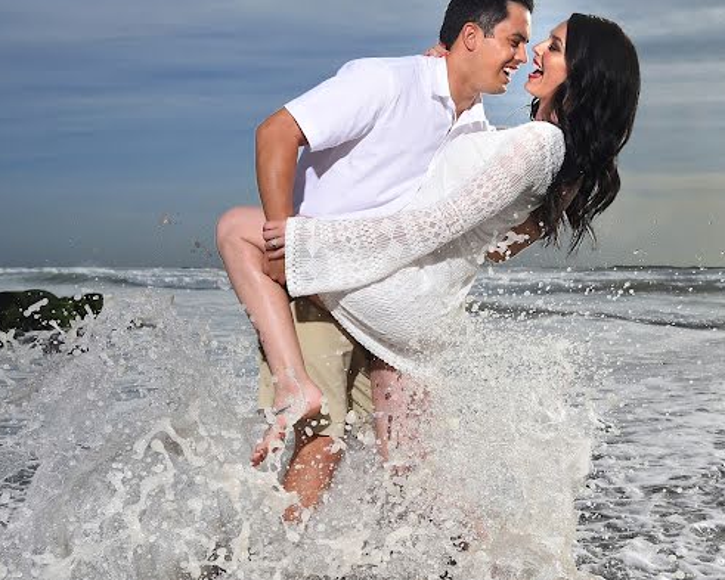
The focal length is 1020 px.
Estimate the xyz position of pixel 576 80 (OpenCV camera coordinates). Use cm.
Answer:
(65, -64, 311)

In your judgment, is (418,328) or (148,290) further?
(148,290)

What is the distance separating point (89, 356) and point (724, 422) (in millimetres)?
5534

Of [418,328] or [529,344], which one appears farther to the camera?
[529,344]

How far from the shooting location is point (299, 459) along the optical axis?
11.7 feet

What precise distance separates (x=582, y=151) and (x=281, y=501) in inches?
58.1

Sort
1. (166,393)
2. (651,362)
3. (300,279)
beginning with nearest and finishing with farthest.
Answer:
(300,279), (166,393), (651,362)

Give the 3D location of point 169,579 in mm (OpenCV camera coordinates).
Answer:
(-776, 1161, 4079)

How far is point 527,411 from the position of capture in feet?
13.4

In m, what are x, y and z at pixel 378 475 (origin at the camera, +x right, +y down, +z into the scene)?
(0.06, 0.70, 3.82)

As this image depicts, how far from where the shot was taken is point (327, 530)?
3.77 m

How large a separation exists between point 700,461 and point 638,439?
0.67 metres

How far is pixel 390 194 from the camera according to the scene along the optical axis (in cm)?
326

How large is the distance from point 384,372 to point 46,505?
1390 millimetres

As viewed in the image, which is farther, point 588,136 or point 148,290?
point 148,290

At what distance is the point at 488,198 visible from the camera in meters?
3.03

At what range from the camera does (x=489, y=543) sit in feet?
11.6

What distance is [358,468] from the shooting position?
3.91 m

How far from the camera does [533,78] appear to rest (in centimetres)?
324

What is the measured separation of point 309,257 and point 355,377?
773mm

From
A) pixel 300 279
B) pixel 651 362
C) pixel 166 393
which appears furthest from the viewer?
pixel 651 362

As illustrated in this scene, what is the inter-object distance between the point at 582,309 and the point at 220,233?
16.4m

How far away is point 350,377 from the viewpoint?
3.71 meters
